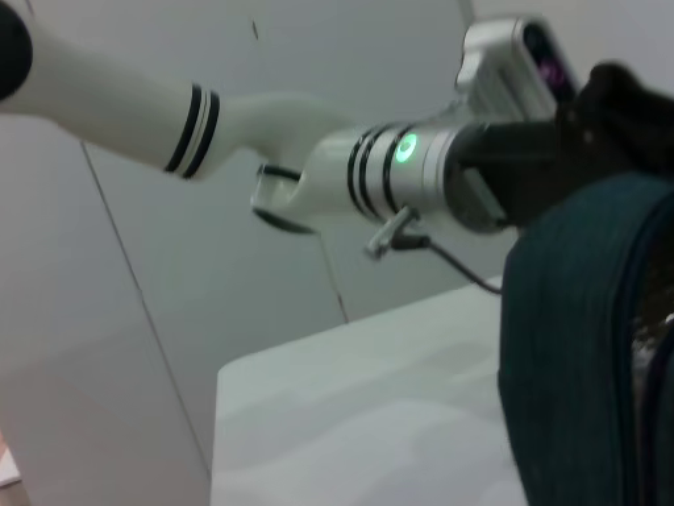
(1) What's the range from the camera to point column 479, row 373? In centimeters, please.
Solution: It's 60.3 cm away.
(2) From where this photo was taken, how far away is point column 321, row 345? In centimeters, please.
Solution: Its depth is about 75.9 cm.
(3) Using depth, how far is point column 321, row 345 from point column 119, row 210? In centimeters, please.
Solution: Roughly 85.9 cm.
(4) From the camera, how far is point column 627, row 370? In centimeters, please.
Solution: Around 16.6 cm.
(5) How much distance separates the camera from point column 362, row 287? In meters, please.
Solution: It's roughly 1.552 m from the lens.
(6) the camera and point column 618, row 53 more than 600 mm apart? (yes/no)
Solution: yes
